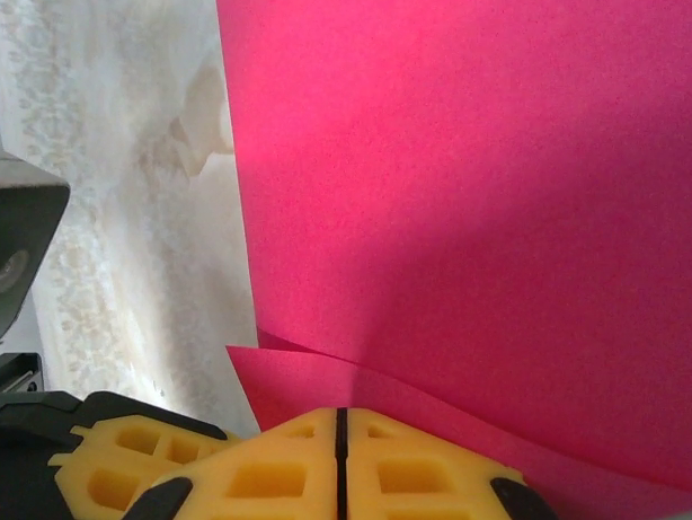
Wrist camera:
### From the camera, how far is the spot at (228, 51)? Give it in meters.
Its depth is about 0.111 meters.

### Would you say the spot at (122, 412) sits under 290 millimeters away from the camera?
yep

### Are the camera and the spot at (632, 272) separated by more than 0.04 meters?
yep

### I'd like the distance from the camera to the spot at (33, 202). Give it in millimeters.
That's 85 millimeters.

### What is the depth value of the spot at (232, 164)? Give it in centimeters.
Looks like 12.0 centimeters.

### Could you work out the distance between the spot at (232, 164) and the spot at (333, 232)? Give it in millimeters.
Around 44 millimeters.

